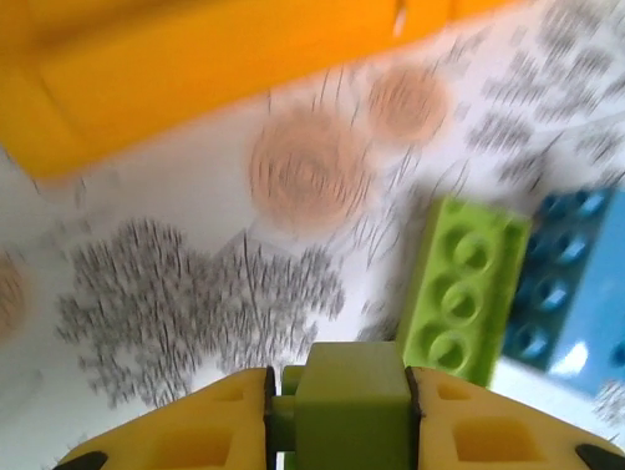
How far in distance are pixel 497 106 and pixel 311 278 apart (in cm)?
9.1

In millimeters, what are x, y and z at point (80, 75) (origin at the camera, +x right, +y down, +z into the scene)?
(-51, -35, 106)

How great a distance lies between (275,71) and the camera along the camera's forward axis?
123mm

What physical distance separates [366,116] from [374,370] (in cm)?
10.0

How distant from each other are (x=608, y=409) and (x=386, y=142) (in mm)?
127

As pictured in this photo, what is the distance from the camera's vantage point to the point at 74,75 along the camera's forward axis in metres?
0.105

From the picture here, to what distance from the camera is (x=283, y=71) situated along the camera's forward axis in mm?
124

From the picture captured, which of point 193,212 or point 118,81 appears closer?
point 118,81

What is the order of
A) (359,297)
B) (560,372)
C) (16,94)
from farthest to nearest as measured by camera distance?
(359,297) > (560,372) > (16,94)

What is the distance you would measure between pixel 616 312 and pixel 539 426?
9.5cm

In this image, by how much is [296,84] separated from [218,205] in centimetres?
4.8

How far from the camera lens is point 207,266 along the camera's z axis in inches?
6.06

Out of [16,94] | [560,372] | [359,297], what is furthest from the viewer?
[359,297]

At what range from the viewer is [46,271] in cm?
14.7

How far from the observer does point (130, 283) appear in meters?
0.150

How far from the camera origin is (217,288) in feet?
0.506

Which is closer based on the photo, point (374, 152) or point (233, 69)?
point (233, 69)

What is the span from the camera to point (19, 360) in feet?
0.475

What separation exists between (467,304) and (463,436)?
90 millimetres

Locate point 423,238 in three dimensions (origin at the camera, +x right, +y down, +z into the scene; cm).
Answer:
(3.7, 0.1, 15.8)

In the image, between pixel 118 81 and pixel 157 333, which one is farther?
pixel 157 333

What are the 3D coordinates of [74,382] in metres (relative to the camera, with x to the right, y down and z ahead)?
(-0.071, 0.043, 0.147)

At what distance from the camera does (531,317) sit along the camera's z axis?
15.1cm
